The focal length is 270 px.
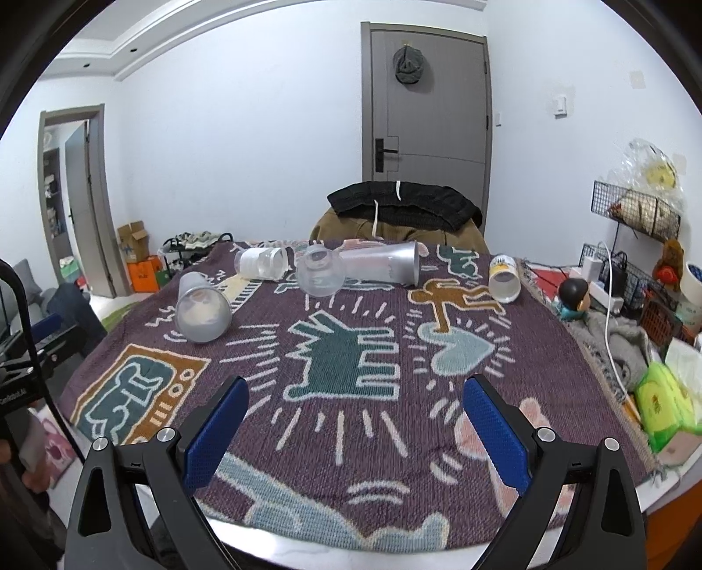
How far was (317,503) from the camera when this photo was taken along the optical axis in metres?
0.17

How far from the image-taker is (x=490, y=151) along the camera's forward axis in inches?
58.29

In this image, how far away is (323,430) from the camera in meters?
0.24

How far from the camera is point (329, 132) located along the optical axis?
1.53 meters

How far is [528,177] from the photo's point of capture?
1.07m

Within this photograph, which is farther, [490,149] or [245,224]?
[245,224]

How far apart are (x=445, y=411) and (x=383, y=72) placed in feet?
6.27

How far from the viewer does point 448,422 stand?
0.24 meters

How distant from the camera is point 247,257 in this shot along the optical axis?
0.51 m

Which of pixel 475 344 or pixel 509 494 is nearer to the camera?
pixel 509 494

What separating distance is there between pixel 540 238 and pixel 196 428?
4.553 ft

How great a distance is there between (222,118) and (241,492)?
2.17m

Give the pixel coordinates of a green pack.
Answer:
[667, 404]

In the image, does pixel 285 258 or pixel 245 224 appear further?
pixel 245 224

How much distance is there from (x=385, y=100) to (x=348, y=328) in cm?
168.6

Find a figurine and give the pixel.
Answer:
(575, 296)

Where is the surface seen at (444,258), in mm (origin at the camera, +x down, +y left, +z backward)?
(-99, -207, -596)

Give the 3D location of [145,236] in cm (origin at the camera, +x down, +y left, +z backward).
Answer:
(-61.8, 198.3, -194.6)

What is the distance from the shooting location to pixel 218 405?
8.4 centimetres

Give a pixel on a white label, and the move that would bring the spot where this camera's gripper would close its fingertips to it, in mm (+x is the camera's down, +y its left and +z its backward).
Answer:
[252, 262], offset (-113, 205, -380)
